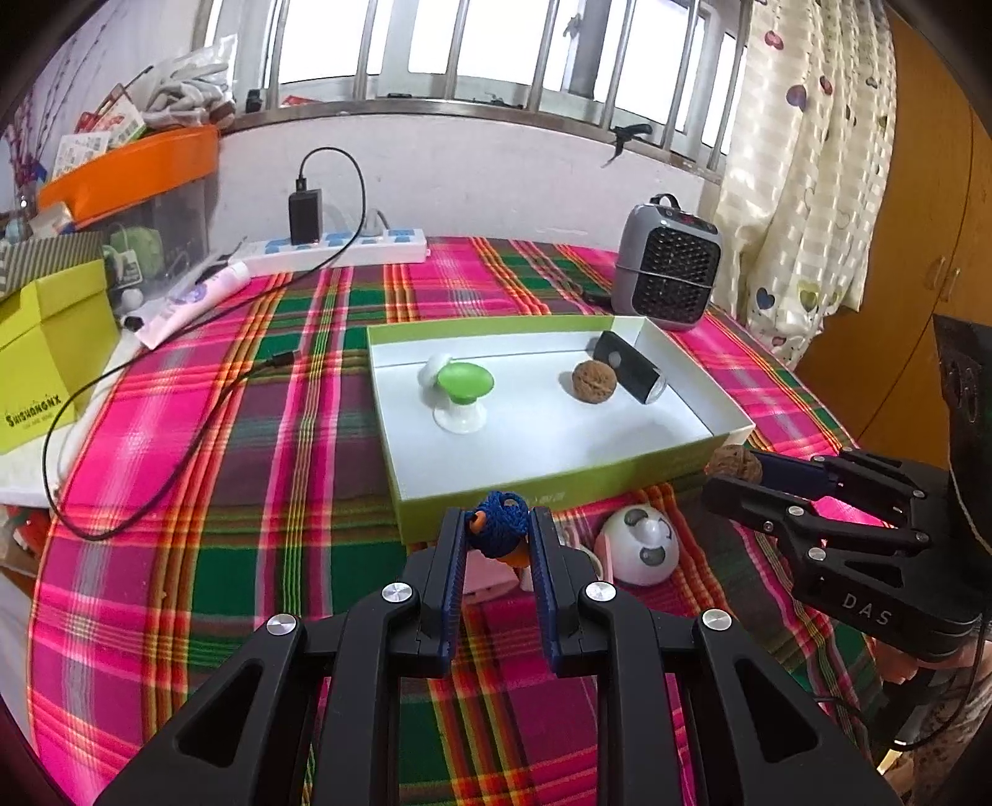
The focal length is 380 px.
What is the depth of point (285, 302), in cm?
32.4
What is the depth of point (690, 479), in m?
0.223
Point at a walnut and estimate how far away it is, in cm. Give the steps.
Location: (594, 379)
Edge pixels: (572, 381), (616, 381)
Apparent size = 616 - 572 = 44 px
Actual size ~ 3.1 cm
Depth = focal length * actual size / apparent size = 380 * 3.1 / 44 = 26.8 cm
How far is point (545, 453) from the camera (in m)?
0.226
